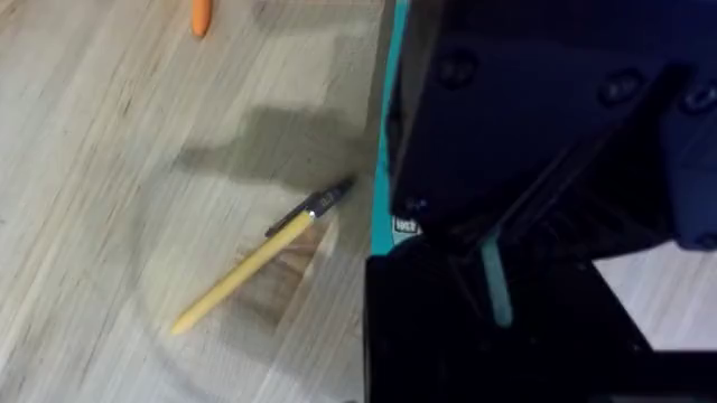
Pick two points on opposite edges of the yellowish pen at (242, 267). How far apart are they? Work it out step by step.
True span ≈ 14.5 cm
Endpoints: (171, 329), (346, 179)
Span in pixels = √((346 - 171)² + (329 - 179)²) = 230 px
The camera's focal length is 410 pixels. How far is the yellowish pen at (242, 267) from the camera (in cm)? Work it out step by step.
Depth = focal length · true span / span in pixels = 410 · 14.5 / 230 = 25.8 cm
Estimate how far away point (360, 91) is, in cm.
26.7
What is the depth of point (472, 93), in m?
0.086
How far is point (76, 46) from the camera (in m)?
0.251
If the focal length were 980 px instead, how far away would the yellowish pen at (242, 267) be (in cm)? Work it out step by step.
Depth = focal length · true span / span in pixels = 980 · 14.5 / 230 = 61.8 cm
